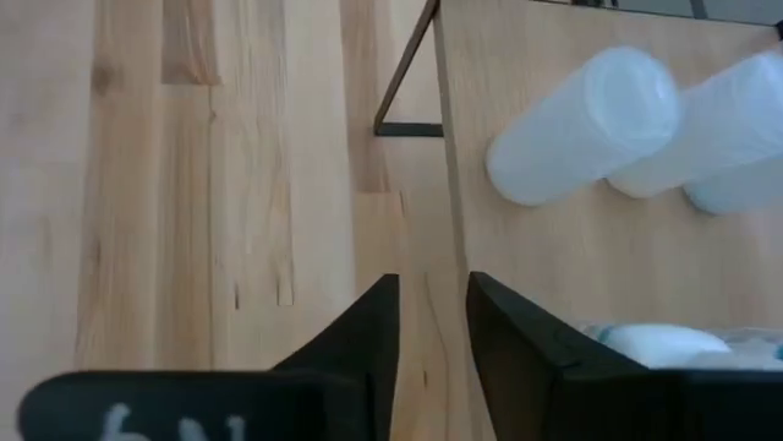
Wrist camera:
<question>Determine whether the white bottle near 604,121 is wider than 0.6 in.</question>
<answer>Yes.</answer>
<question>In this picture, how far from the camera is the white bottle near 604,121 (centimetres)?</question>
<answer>10.9</answer>
